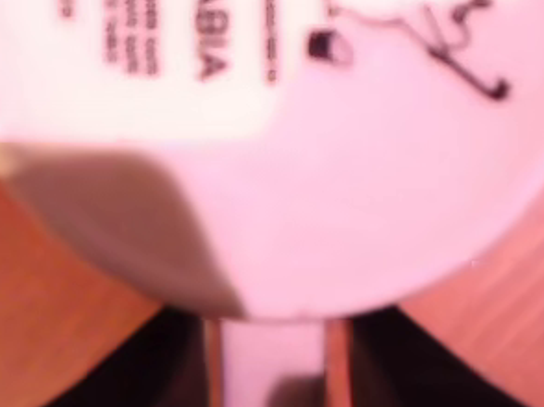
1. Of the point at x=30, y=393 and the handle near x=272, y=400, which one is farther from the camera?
The more distant is the point at x=30, y=393.
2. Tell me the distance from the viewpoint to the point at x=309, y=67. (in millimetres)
The point at x=309, y=67 sits about 87 mm away.
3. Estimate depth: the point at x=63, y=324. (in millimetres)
About 171 mm from the camera.
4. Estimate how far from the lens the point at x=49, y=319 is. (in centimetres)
I'd say 17.1 cm.
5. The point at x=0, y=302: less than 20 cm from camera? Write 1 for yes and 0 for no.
1
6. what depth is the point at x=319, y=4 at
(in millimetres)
Looks like 87 mm.
